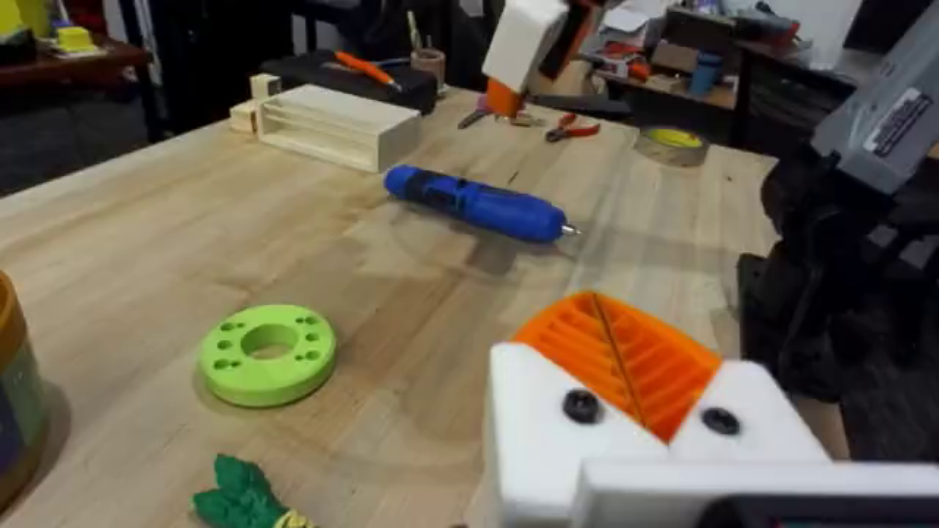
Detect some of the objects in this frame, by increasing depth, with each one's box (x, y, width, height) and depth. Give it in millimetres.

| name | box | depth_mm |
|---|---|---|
| green plastic ring | [198, 305, 138, 103] | 344 |
| blue electric screwdriver | [384, 166, 196, 76] | 536 |
| wooden box | [257, 85, 163, 87] | 666 |
| tape roll | [634, 128, 76, 39] | 777 |
| black case | [261, 50, 176, 64] | 822 |
| orange pen | [335, 51, 67, 41] | 832 |
| red handled pliers | [546, 113, 54, 29] | 859 |
| brown cup | [411, 48, 35, 41] | 894 |
| blue cup | [690, 53, 32, 44] | 1726 |
| cardboard box | [651, 41, 47, 32] | 1784 |
| cardboard box | [646, 75, 36, 19] | 1809 |

